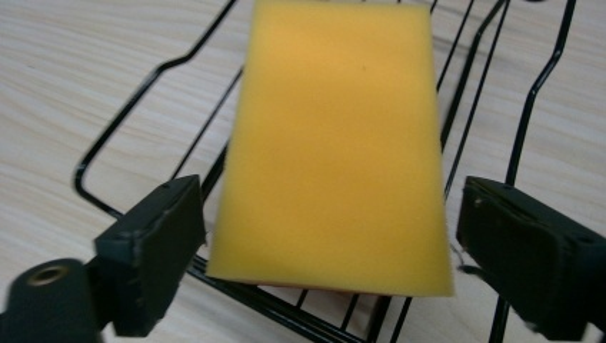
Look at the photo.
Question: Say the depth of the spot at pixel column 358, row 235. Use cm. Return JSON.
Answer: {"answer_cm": 8.7}

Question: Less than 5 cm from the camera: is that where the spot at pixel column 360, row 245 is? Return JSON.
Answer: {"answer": false}

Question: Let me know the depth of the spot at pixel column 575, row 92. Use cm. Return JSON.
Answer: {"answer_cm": 18.4}

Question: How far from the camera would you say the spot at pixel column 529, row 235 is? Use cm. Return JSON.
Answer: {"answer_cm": 6.7}

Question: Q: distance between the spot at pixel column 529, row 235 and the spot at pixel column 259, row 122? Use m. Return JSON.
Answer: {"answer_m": 0.083}

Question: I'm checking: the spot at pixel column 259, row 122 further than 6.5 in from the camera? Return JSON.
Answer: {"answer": false}

